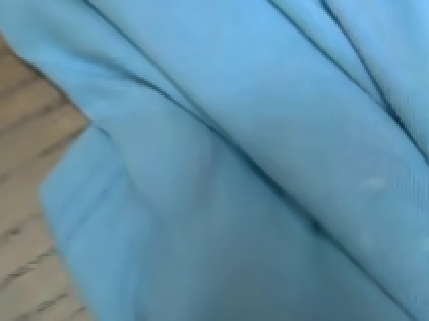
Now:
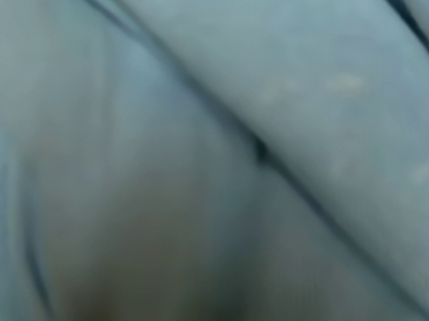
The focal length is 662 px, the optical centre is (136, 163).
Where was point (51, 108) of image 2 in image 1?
[159, 189]
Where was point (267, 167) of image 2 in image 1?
[320, 237]
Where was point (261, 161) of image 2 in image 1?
[316, 233]
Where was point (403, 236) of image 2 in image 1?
[414, 288]
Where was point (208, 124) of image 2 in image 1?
[271, 203]
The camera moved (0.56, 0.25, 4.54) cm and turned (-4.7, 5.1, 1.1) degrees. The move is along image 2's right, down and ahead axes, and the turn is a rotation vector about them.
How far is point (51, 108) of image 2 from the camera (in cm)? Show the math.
In image 1: (159, 189)
Lens distortion: small
Without the rotation = (159, 189) rotated by (4.7, -5.1, -1.1) degrees = (100, 135)
Shift in x = 100 − 51 = 49 px
Pixels from centre = 100 − 136 = -36 px
Depth = (focal length × move right − pixels from centre × move ahead) / shift = (662 × 0.56 − (-36) × 4.54) / 49 = (370.72 − (-163.44)) / 49 = 534.16 / 49 = 10.9 cm
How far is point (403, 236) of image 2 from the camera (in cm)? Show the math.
In image 1: (414, 288)
Lens distortion: small
Without the rotation = (414, 288) rotated by (4.7, -5.1, -1.1) degrees = (346, 225)
Shift in x = 346 − 403 = -57 px
Pixels from centre = 346 − 136 = 210 px
Depth = (focal length × move right − pixels from centre × move ahead) / shift = (662 × 0.56 − 210 × 4.54) / (-57) = (370.72 − 953.4) / (-57) = -582.68 / (-57) = 10.2 cm
